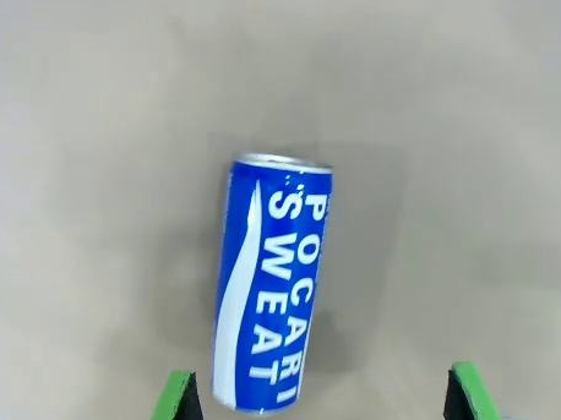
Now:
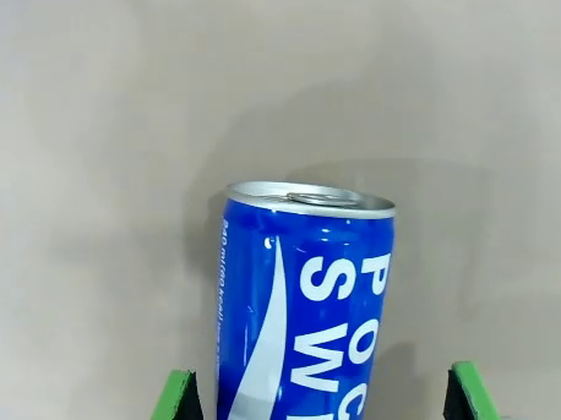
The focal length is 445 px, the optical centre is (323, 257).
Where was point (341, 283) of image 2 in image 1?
[292, 208]
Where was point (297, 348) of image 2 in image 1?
[266, 247]
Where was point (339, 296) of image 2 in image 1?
[291, 217]
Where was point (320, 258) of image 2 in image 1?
[280, 192]
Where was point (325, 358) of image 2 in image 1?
[282, 254]
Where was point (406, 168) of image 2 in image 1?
[349, 149]
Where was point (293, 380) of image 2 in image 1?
[263, 268]
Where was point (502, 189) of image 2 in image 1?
[417, 165]
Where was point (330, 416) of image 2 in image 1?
[285, 295]
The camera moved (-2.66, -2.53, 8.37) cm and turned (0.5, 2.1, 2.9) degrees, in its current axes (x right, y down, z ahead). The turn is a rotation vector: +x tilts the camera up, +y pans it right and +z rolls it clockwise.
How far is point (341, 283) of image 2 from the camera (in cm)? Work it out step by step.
Match in image 1: (292, 208)
Lens distortion: small
With the camera's turn undone = (292, 208) rotated by (-0.5, -2.1, -2.9) degrees = (273, 214)
Disparity in y = 214 - 283 = -69 px
Pixels from centre = 214 - 257 = -43 px
Depth = (focal length × move down - pixels from centre × move ahead) / disparity = (445 × (-2.53) - (-43) × 8.37) / (-69) = (-1125.85 - (-359.91)) / (-69) = -765.94 / (-69) = 11.1 cm
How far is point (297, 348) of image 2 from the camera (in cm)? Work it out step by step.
Match in image 1: (266, 247)
Lens distortion: small
With the camera's turn undone = (266, 247) rotated by (-0.5, -2.1, -2.9) degrees = (249, 254)
Disparity in y = 254 - 348 = -94 px
Pixels from centre = 254 - 257 = -3 px
Depth = (focal length × move down - pixels from centre × move ahead) / disparity = (445 × (-2.53) - (-3) × 8.37) / (-94) = (-1125.85 - (-25.11)) / (-94) = -1100.74 / (-94) = 11.7 cm
